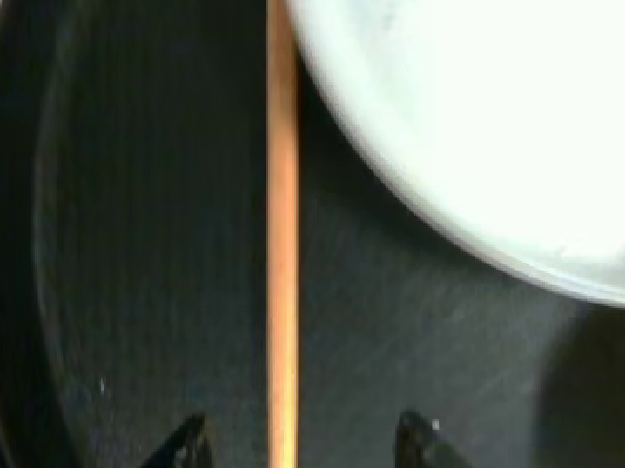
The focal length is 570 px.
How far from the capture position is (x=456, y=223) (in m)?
0.142

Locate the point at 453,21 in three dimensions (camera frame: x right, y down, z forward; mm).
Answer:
(36, -54, 144)

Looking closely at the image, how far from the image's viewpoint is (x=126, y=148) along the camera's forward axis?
152 millimetres

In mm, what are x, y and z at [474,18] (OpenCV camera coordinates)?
(41, -55, 144)

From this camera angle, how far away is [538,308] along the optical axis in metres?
0.151

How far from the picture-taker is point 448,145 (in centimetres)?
14.4

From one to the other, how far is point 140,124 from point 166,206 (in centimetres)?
2.3

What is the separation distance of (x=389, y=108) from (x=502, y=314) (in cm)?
6.2

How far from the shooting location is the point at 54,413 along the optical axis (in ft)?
0.492

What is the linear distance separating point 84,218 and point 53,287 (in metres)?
0.021

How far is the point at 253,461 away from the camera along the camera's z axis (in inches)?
6.06

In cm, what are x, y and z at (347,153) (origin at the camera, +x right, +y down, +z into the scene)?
(0.9, -2.1, 15.1)

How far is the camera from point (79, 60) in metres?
0.151

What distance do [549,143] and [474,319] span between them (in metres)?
0.050

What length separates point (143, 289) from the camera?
153 millimetres

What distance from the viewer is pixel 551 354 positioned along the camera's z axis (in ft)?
0.496

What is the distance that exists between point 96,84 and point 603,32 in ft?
0.437
